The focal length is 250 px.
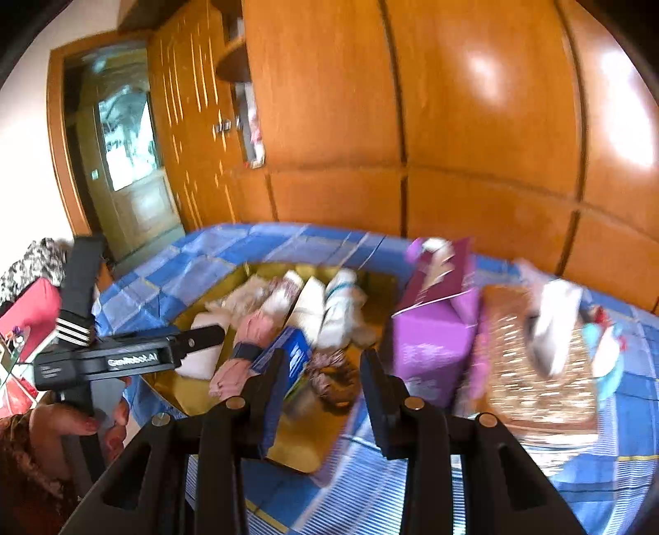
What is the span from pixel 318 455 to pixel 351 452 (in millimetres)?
31

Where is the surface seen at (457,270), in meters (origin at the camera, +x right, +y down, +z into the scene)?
(0.100, -0.012, 0.172)

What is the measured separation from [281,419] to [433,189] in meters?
0.48

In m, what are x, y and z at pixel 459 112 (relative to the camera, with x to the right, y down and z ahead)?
(0.249, -0.322, 0.333)

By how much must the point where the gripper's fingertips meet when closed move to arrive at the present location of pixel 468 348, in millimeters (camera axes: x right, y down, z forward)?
(109, 10, 38)

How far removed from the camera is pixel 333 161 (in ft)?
1.77

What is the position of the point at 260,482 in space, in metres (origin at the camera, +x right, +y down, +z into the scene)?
(-0.058, 0.180, 0.176)

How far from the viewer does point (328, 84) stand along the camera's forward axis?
1.395 feet

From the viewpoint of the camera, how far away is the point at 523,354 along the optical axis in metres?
0.14

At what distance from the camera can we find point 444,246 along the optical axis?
21.4 cm

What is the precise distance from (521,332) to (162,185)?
3805 millimetres

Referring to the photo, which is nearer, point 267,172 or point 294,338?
point 294,338

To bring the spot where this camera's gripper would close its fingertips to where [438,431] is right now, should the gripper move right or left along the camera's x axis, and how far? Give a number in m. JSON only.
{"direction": "right", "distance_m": 0.034}

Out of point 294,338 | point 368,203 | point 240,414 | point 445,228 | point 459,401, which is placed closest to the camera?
point 240,414

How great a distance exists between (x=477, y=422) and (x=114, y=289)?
83.6 centimetres

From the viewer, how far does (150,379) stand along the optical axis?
28.1 centimetres

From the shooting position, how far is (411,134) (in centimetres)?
41.3

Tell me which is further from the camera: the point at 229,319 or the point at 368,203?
the point at 368,203

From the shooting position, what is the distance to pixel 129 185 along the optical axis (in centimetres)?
232.8

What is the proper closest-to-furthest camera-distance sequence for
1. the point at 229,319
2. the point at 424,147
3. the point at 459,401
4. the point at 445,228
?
the point at 459,401 < the point at 229,319 < the point at 424,147 < the point at 445,228

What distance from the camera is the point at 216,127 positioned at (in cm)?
110.6

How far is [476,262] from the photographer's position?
1.393 feet

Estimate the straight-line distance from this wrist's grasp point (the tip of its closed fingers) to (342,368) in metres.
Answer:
0.14

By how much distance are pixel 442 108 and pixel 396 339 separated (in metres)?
0.44

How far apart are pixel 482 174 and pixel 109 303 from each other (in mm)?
922

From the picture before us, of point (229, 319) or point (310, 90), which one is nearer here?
point (229, 319)

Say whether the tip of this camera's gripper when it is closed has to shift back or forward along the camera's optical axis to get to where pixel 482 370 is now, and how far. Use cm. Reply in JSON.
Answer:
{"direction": "forward", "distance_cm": 2.1}
